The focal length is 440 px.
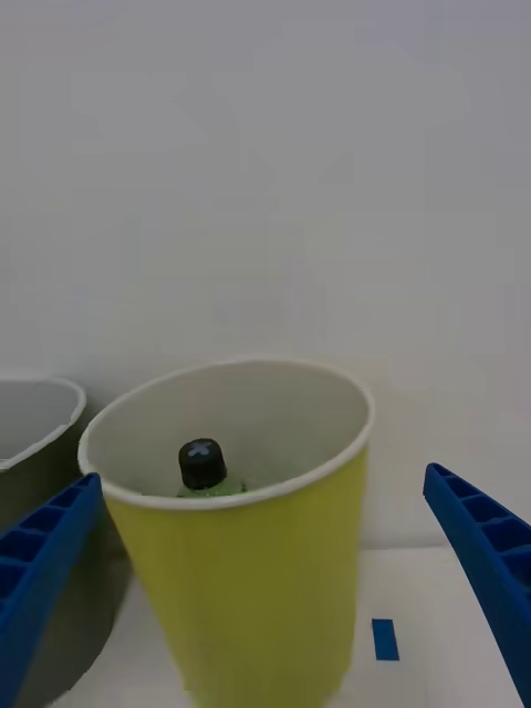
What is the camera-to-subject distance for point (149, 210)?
35.7cm

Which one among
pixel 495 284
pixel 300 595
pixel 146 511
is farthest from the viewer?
pixel 495 284

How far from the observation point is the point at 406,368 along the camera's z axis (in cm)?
38.6

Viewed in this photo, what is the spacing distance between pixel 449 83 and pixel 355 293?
165mm

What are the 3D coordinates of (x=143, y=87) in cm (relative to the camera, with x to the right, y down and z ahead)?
(-9.2, -20.4, 32.8)

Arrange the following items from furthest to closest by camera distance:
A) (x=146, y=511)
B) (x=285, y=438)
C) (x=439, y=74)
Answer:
(x=285, y=438) > (x=439, y=74) > (x=146, y=511)

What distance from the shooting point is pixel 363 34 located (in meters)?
0.305

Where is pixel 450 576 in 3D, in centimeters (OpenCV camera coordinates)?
(18.4, 21.9, 42.3)

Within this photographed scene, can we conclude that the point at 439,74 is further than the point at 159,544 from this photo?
Yes

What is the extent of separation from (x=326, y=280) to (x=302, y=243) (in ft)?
0.119

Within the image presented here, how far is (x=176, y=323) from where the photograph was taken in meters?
0.385

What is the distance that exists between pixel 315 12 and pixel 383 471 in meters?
0.391

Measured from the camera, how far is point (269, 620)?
271 mm

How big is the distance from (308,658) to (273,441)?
0.172m

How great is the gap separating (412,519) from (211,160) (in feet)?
1.309

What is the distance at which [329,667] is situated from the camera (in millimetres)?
322

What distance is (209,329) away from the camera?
15.18 inches

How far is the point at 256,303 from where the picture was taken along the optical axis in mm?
375

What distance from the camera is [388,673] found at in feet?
1.138

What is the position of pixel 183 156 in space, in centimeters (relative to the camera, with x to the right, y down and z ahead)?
(-6.4, -15.8, 34.4)

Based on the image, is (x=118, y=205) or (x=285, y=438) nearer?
(x=118, y=205)

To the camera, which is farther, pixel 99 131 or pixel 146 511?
pixel 99 131

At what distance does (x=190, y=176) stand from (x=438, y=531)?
428 millimetres
